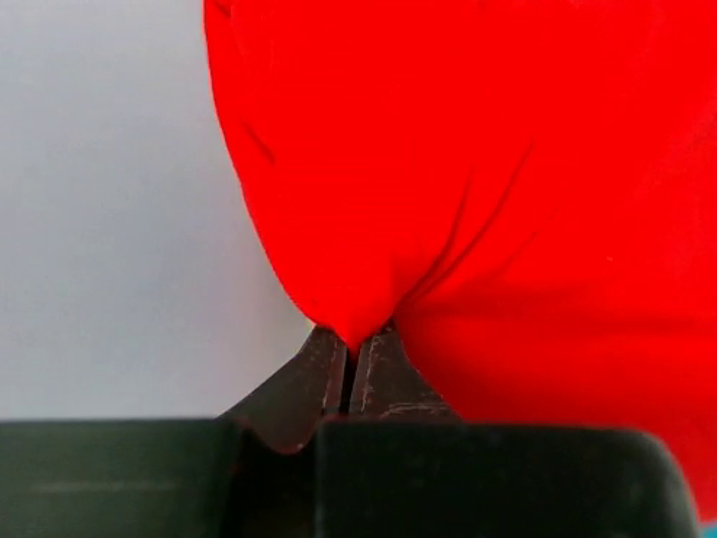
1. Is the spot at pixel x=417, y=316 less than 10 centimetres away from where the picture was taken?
Nope
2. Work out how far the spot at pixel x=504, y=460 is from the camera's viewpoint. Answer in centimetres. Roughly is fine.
3 centimetres
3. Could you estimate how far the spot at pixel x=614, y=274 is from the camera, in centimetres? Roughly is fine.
15 centimetres
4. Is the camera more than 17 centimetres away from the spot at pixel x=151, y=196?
Yep
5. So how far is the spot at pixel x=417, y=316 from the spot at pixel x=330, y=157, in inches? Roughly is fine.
2 inches
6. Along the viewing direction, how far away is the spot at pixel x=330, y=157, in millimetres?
149 millimetres
